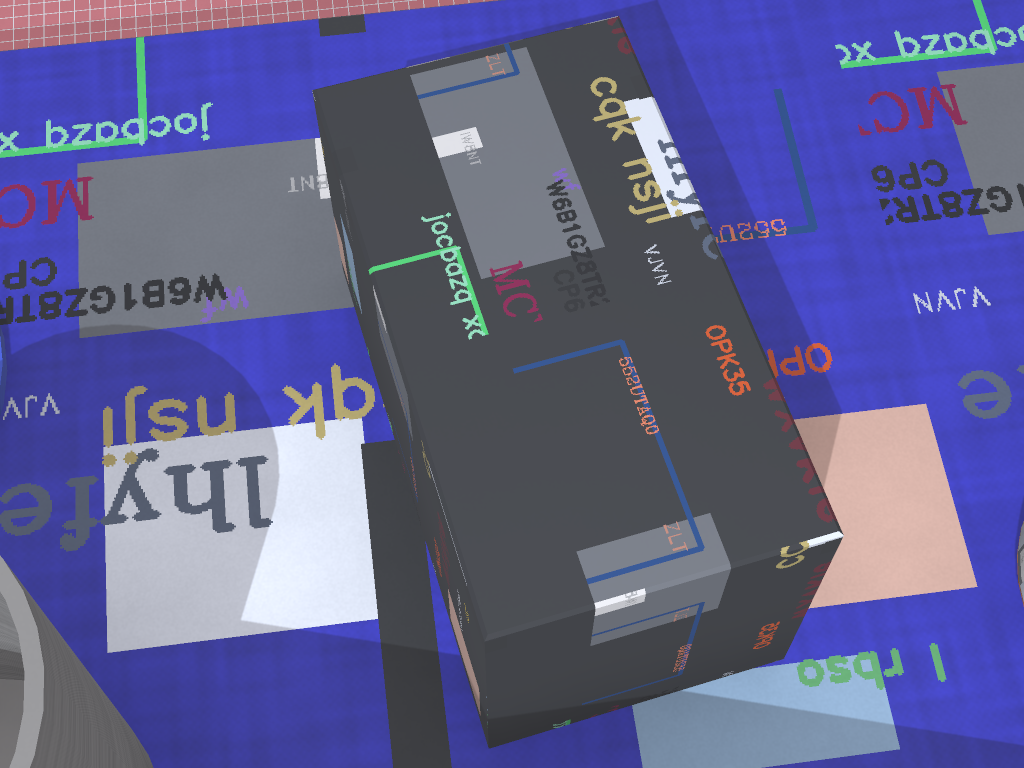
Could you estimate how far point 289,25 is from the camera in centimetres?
43.5

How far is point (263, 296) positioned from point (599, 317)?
116 millimetres

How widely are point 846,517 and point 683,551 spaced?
3.69 inches

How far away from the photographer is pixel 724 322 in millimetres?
309

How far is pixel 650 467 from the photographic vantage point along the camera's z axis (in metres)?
0.295

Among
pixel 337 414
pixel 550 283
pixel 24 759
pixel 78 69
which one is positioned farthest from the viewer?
pixel 78 69

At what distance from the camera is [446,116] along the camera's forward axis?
0.332 m

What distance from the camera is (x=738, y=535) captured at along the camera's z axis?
289 mm

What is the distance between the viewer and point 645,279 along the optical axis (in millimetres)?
314

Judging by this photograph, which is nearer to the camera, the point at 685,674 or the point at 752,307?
the point at 685,674

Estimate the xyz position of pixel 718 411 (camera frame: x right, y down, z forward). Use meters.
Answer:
(0.038, 0.005, 0.301)

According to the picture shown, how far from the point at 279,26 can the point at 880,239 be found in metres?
0.169

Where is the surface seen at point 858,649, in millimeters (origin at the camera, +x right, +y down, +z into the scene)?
(76, 58, 355)

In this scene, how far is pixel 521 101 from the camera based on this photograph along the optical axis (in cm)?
33.3

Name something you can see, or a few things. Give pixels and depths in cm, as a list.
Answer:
- box (569, 380): 30.4 cm

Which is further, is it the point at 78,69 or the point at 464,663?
the point at 78,69

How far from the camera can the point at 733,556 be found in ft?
0.943

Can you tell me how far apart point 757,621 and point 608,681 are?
0.032 metres
